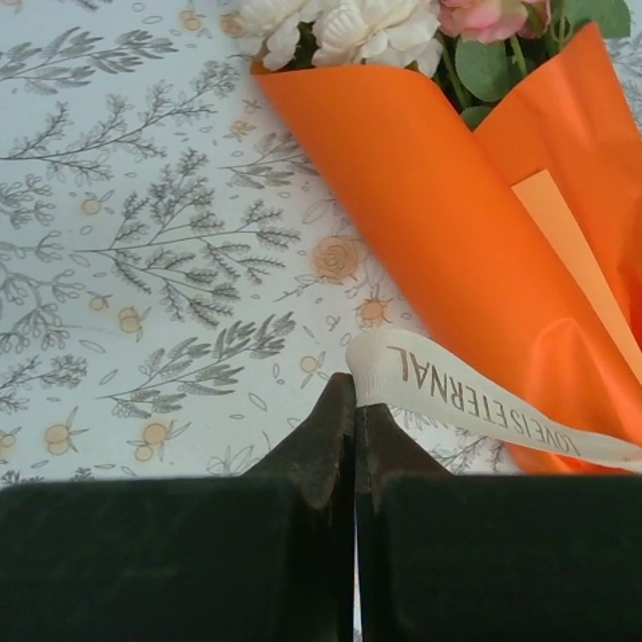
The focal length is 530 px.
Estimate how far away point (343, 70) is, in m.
0.25
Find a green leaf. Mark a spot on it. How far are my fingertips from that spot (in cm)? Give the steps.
Where the fingertips would meet: pixel (355, 388), depth ~ 14.9 cm
Green leaf: pixel (482, 63), depth ~ 29.5 cm
Forward = object depth - fingertip depth = 29.5 - 14.9 = 14.6 cm
Right of the fingertips ~ 7.3 cm
Down from the fingertips ~ -16.5 cm
Distance = sqrt(forward**2 + right**2 + down**2) = sqrt(14.6**2 + 7.3**2 + (-16.5)**2) = 23.2 cm
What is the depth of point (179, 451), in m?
0.28
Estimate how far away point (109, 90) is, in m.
0.30
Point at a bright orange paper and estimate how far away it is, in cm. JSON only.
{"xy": [423, 183], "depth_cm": 25.5}
